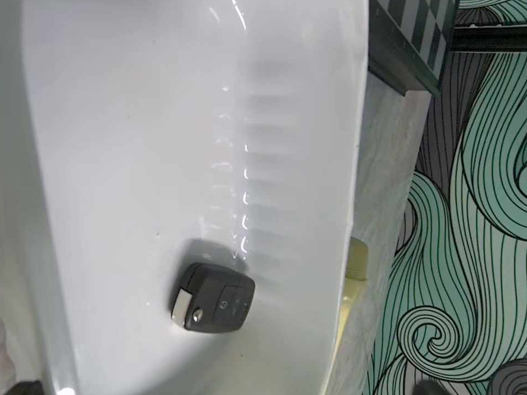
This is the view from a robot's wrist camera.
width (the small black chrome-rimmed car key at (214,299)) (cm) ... 3
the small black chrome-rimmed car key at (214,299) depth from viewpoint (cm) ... 20
